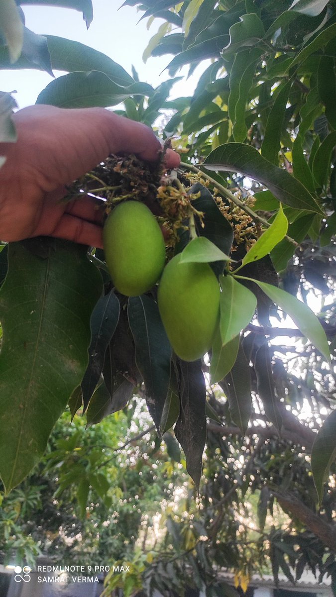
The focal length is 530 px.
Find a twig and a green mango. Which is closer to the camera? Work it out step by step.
Twig: at (234, 199), depth ≈ 48.6 cm
Green mango: at (189, 307), depth ≈ 39.0 cm
Compare the depths: 39.0 < 48.6
Closer: green mango
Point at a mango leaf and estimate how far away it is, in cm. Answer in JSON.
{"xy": [151, 351], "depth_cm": 56.6}
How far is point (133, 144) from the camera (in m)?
0.463
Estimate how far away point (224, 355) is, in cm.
42.9
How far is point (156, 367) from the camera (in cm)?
55.7
